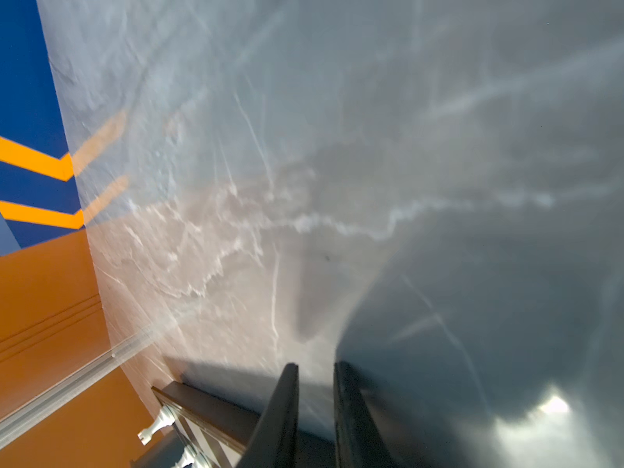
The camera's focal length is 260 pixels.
Q: Which is further into the scene, the spot at pixel x=355, y=306 or the spot at pixel x=422, y=52? Use a full sentence.
A: When the spot at pixel x=355, y=306 and the spot at pixel x=422, y=52 are compared by camera distance, the farther is the spot at pixel x=355, y=306.
Q: Please compare the spot at pixel x=64, y=333 and the spot at pixel x=466, y=337 and say which is nearer to the camera. Use a full sentence.
A: Measured from the camera, the closer of the spot at pixel x=64, y=333 and the spot at pixel x=466, y=337 is the spot at pixel x=466, y=337.
Q: Along the viewing direction, how far away is the spot at pixel x=305, y=403? A rough figure will do. Use a full sentence.
A: From the look of it, the spot at pixel x=305, y=403 is 13 cm from the camera.
Q: what is distance between the spot at pixel x=136, y=288 and the spot at pixel x=305, y=403
A rough figure will do. Use a full sentence.
A: The direct distance between the spot at pixel x=136, y=288 and the spot at pixel x=305, y=403 works out to 21 cm.
Q: I need to know which is nearer the camera, the spot at pixel x=59, y=278 or the spot at pixel x=136, y=288. Use a full sentence.
A: Comparing how far the spot at pixel x=59, y=278 and the spot at pixel x=136, y=288 are from the camera, the nearer is the spot at pixel x=136, y=288.
Q: what is distance between the spot at pixel x=422, y=52 and the spot at pixel x=64, y=333
A rough figure will do. Use a full sentence.
A: distance from the spot at pixel x=422, y=52 to the spot at pixel x=64, y=333 is roughly 69 cm
Q: distance from the spot at pixel x=355, y=306 to the spot at pixel x=466, y=337? A rough figure will do. Use a full sentence.
A: The spot at pixel x=466, y=337 lies at a distance from the spot at pixel x=355, y=306 of about 3 cm.
